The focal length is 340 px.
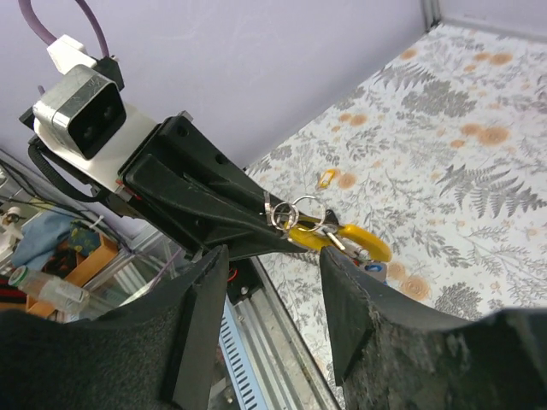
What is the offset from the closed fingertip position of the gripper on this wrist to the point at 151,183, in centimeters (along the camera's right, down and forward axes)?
(-7.8, -3.5, 6.1)

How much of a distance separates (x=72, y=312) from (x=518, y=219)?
0.942 m

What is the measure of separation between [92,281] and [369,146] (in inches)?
30.38

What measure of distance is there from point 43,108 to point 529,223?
1.856 feet

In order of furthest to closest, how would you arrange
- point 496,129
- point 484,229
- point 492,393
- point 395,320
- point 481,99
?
1. point 481,99
2. point 496,129
3. point 484,229
4. point 395,320
5. point 492,393

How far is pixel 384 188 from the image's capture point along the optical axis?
2.032 feet

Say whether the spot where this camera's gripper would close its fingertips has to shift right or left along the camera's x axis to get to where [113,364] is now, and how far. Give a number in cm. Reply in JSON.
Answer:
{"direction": "left", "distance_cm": 2.5}

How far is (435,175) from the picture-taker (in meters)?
0.583

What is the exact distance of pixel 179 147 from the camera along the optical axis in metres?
0.224

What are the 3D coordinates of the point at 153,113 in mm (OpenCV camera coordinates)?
(-279, -217, 756)

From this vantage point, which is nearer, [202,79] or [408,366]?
[408,366]

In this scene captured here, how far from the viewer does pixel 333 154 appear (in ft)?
2.419

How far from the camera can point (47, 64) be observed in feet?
2.033

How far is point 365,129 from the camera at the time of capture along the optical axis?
73.7cm

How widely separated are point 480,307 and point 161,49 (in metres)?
0.732

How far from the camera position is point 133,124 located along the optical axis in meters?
0.230

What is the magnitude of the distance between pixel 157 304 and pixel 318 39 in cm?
86.1

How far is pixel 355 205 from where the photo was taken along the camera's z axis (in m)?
0.626

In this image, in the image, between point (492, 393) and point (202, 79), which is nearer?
point (492, 393)

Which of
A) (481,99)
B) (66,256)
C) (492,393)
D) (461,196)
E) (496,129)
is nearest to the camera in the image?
(492,393)

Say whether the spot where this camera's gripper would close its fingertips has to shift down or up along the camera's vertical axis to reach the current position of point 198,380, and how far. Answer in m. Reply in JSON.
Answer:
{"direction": "down", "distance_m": 0.029}

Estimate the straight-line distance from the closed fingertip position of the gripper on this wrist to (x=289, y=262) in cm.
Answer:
47.9

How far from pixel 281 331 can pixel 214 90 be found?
55.6 cm

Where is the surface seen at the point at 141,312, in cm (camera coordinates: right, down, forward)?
(-3.0, 2.3, 7.3)

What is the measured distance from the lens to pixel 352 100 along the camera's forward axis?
32.38 inches

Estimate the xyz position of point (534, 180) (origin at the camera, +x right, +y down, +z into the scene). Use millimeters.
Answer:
(388, -42, 497)

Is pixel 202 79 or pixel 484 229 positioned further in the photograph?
pixel 202 79
